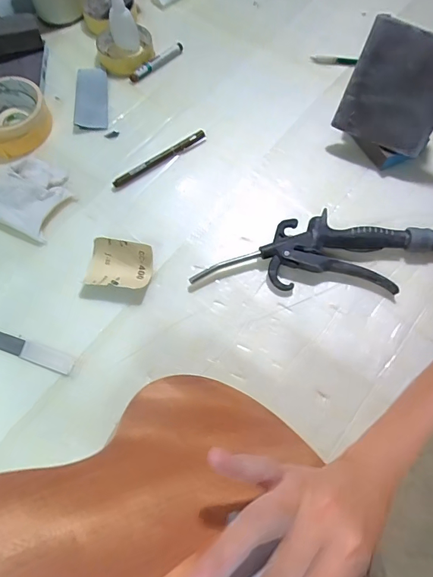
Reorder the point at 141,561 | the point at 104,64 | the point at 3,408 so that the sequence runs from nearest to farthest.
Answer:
the point at 141,561 → the point at 3,408 → the point at 104,64

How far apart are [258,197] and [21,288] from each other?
1.002 ft

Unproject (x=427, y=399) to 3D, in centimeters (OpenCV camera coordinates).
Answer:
(15.7, 8.2, 31.1)

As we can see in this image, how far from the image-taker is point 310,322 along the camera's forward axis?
0.463m

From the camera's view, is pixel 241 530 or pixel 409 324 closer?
pixel 241 530

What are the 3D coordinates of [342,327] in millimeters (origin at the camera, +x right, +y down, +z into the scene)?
(139, 43, 463)

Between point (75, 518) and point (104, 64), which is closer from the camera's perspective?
point (75, 518)

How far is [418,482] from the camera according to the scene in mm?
220

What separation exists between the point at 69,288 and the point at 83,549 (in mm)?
321

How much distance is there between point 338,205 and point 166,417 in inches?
13.65

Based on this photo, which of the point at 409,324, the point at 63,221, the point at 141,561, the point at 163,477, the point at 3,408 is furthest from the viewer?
the point at 63,221

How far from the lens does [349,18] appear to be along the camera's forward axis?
664mm

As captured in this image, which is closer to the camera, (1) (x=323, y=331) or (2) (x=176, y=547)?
(2) (x=176, y=547)

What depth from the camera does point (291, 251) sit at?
46.9 cm

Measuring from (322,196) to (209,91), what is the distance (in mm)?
229

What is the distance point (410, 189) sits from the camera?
0.530 m

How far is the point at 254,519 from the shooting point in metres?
0.227

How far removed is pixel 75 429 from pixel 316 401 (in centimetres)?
24.4

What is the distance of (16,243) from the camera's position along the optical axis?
0.505 m

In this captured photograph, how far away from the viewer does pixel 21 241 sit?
506 millimetres

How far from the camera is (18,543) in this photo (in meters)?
0.197

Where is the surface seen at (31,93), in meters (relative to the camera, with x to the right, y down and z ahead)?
(-0.249, -0.263, 0.565)

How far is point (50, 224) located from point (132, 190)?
108 millimetres
